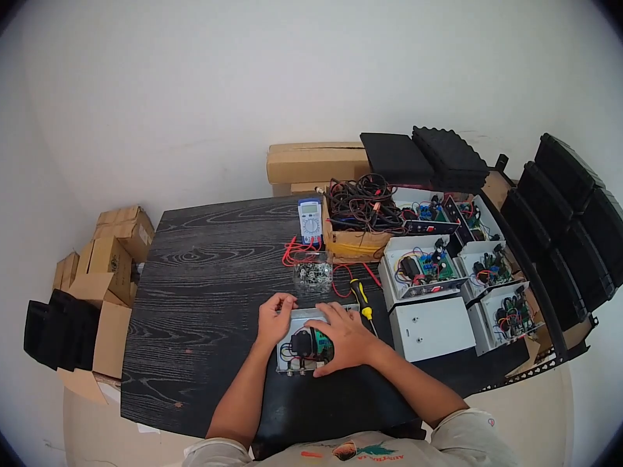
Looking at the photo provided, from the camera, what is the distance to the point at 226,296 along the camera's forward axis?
60.8 centimetres

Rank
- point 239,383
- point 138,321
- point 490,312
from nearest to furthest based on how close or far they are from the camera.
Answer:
1. point 239,383
2. point 490,312
3. point 138,321

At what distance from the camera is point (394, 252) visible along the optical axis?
59.8 centimetres

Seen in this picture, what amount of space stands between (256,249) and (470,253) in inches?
25.19

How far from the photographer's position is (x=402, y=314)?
511 mm

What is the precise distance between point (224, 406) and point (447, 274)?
2.026ft

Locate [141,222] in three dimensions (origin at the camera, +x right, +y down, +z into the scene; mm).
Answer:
(-1086, -73, 1242)

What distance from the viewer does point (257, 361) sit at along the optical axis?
44.7cm

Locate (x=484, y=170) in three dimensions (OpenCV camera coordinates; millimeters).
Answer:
(582, -211, 626)

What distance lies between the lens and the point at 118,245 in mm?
1082

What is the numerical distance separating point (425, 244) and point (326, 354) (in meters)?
0.39

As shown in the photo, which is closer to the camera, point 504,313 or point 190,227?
point 504,313

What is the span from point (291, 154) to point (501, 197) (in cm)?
96.2

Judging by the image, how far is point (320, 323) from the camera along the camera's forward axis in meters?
0.47

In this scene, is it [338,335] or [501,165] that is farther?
[501,165]

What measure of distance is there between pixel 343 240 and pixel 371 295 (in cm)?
16.8

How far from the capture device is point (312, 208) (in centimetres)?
70.0

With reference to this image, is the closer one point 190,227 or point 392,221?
point 392,221

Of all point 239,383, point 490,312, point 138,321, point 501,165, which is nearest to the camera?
point 239,383

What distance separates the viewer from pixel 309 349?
19.97 inches

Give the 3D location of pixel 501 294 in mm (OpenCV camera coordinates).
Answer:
(533, 172, 493)

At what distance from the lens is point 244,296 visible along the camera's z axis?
611mm

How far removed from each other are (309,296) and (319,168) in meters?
0.61
